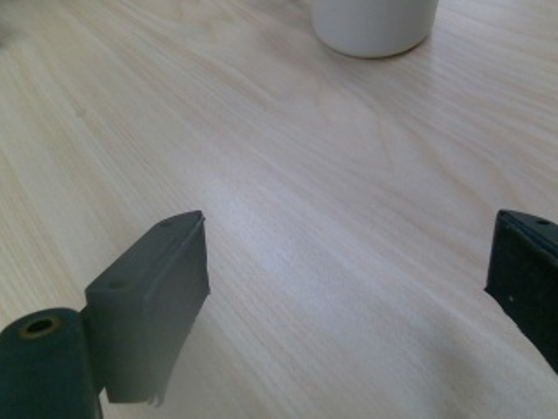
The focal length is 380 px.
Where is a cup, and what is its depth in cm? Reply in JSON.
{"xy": [369, 28], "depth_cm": 19.3}
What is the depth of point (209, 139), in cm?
19.0
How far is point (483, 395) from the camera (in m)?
0.118
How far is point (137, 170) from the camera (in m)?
0.182
